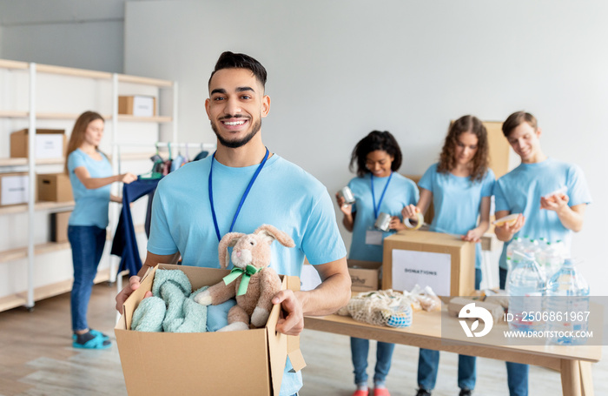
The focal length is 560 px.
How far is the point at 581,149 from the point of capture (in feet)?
14.1

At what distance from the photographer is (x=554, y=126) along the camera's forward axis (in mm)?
4355

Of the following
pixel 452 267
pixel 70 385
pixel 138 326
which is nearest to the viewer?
pixel 138 326

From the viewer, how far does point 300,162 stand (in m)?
5.32

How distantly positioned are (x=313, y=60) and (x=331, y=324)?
337 centimetres

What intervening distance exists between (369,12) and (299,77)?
86 centimetres

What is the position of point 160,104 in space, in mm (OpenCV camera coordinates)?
(-1507, -984, 5879)

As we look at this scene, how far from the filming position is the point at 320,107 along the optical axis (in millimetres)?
5211

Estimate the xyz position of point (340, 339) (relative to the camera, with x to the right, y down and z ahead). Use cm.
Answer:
(27, 104, 412)

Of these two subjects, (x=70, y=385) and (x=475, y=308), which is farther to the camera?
(x=70, y=385)

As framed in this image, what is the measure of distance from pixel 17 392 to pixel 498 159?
144 inches

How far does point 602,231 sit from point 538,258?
237cm

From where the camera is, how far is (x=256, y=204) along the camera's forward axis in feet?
4.66

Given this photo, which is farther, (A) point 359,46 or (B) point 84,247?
(A) point 359,46

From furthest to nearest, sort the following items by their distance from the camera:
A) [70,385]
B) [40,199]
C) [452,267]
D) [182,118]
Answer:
1. [182,118]
2. [40,199]
3. [70,385]
4. [452,267]

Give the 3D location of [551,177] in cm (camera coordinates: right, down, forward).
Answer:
(119, -10, 270)

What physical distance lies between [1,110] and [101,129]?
0.90 meters

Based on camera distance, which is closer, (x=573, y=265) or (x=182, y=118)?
(x=573, y=265)

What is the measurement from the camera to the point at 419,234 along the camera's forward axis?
269 centimetres

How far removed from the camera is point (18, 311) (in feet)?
14.6

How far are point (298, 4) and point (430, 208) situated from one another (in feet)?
7.52

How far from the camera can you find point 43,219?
464cm

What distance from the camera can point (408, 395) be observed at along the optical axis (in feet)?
10.5
